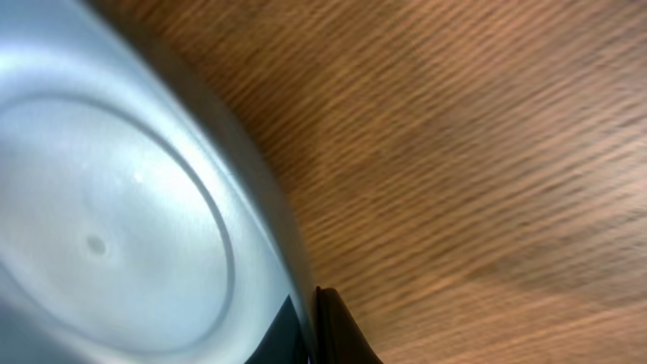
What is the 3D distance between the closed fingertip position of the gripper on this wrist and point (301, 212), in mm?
30

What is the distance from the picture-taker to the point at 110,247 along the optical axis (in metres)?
0.130

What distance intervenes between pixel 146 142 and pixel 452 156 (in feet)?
0.321

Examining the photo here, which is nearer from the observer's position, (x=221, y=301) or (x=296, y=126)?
(x=296, y=126)

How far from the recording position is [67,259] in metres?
0.138

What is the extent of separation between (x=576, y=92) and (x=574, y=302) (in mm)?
67

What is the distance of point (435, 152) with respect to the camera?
9.7 cm

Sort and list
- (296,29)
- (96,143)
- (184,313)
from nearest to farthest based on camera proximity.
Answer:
(296,29) → (96,143) → (184,313)

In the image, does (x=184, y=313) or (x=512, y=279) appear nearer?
(x=512, y=279)

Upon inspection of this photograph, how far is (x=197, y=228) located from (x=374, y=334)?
0.077 meters

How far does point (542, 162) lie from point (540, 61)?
28mm

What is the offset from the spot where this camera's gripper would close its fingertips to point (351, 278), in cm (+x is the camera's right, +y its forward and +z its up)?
(1.1, 2.2, 0.0)

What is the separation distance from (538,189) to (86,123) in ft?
0.481

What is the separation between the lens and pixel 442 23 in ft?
0.281

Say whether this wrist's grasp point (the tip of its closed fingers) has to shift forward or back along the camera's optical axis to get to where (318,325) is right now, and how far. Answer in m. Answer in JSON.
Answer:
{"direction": "back", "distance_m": 0.020}

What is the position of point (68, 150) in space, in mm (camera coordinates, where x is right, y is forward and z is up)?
(-91, 117, 11)

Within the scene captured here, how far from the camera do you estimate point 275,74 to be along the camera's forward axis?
0.097 meters

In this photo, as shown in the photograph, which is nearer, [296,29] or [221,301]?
[296,29]

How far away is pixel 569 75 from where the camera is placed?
0.084m

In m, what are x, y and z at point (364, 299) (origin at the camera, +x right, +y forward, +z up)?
(0.016, 0.119, -0.043)

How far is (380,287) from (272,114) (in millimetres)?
70

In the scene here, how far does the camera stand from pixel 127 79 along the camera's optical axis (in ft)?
0.334

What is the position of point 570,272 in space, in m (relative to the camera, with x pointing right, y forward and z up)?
(0.078, 0.102, -0.029)

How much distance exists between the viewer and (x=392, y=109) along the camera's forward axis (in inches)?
3.75

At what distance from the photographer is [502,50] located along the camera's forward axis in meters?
0.085

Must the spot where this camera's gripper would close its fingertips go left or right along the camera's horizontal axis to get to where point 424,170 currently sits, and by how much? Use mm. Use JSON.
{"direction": "right", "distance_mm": 31}

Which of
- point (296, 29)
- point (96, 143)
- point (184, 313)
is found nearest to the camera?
point (296, 29)
